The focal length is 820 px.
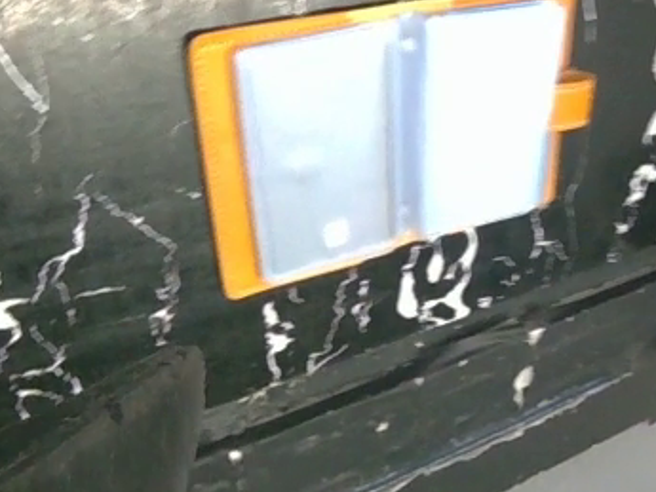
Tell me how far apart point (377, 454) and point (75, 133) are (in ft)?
0.77

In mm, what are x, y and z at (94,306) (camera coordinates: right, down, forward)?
(-82, 22, 309)

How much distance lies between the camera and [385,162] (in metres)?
0.32

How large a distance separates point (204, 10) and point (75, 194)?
0.07m

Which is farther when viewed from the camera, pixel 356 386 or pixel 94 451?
pixel 356 386

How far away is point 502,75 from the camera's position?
1.049ft

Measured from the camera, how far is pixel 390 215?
13.16 inches

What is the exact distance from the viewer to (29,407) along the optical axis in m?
0.32

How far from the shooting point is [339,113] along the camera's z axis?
30.3cm

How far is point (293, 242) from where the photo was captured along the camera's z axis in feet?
1.06

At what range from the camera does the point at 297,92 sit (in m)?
0.29

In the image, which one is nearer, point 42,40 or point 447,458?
point 42,40

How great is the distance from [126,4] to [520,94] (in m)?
0.15

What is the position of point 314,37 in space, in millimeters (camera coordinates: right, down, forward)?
(-3, -71, 286)

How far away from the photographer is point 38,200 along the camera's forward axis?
28.1 cm

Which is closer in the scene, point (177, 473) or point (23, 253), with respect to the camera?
point (177, 473)

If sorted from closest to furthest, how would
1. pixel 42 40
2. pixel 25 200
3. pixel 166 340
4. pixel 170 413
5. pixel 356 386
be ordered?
pixel 170 413, pixel 42 40, pixel 25 200, pixel 166 340, pixel 356 386

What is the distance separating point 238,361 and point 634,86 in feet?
0.73

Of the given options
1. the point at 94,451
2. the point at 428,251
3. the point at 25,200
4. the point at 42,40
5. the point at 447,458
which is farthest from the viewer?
the point at 447,458

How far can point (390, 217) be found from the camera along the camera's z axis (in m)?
0.34

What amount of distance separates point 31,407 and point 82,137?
10.7 cm

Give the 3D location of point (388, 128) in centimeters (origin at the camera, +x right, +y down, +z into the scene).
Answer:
(2.4, -4.5, 31.4)

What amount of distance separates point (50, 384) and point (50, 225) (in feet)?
0.21
